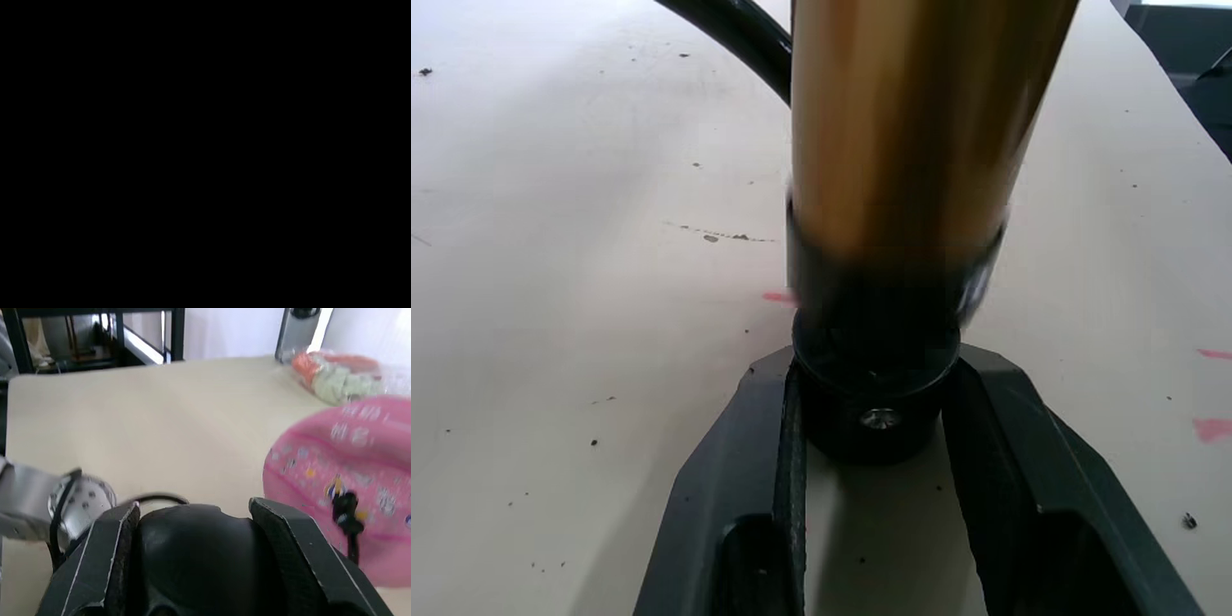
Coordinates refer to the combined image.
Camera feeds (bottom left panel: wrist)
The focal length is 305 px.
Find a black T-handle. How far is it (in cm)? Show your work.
Pixel: (199, 598)
Edge pixels: (133, 590), (283, 590)
Size in pixels = 283 − 133 = 150 px
Actual size ≈ 3.5 cm
Distance = focal length × actual size ÷ size in pixels = 305 × 3.5 ÷ 150 = 7.1 cm
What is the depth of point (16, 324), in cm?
117.0
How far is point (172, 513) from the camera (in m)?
0.087
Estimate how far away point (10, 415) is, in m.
0.598
